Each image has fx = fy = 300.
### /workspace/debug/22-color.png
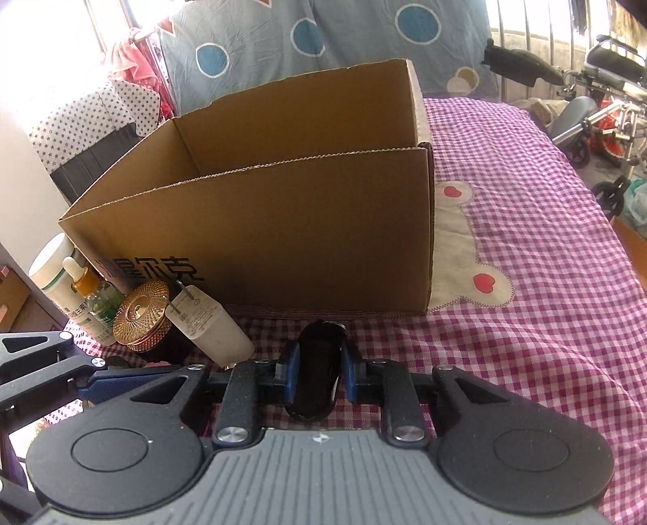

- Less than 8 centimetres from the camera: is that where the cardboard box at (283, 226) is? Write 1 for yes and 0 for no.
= 0
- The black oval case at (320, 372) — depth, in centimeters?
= 14.1
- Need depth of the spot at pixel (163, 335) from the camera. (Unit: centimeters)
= 17.5
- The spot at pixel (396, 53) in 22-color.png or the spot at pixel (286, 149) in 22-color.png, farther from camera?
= spot at pixel (396, 53) in 22-color.png
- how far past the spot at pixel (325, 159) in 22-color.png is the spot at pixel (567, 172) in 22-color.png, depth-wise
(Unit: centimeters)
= 10.9
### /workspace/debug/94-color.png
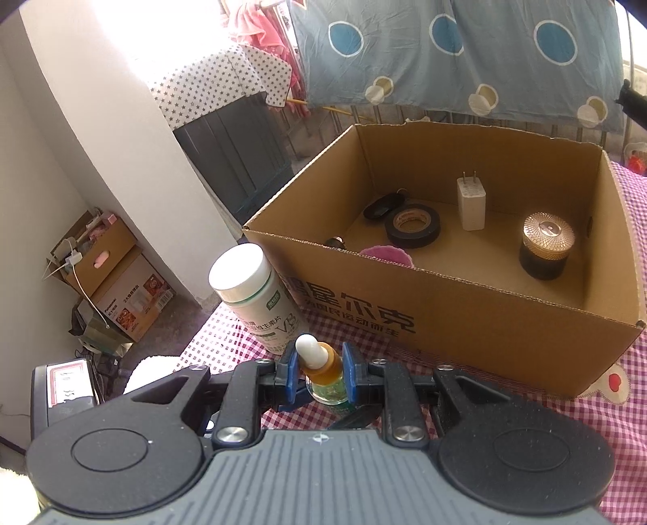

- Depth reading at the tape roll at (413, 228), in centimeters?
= 33.3
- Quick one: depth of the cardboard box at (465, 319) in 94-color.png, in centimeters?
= 17.3
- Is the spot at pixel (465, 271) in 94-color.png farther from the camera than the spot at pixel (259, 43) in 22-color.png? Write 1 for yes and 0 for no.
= 0
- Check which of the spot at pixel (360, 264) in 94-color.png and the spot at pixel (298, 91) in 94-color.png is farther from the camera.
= spot at pixel (298, 91) in 94-color.png
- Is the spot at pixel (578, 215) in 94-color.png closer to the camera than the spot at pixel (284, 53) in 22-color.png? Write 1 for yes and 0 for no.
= 1
